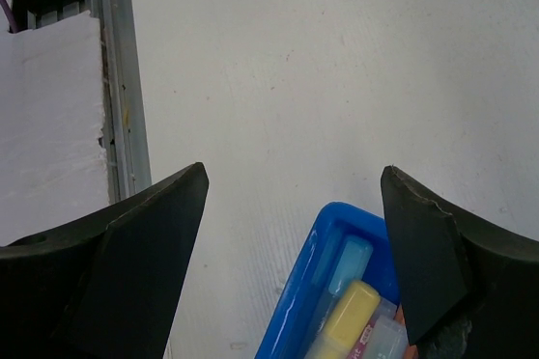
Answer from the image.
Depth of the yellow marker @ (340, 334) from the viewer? 0.247 m or so.
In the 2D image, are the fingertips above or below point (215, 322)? In the 2D image, the fingertips are above point (215, 322).
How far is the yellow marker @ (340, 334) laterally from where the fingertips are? 0.027 m right to line up with the yellow marker @ (340, 334).
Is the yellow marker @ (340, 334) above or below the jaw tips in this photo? In the photo, the yellow marker @ (340, 334) is below the jaw tips.
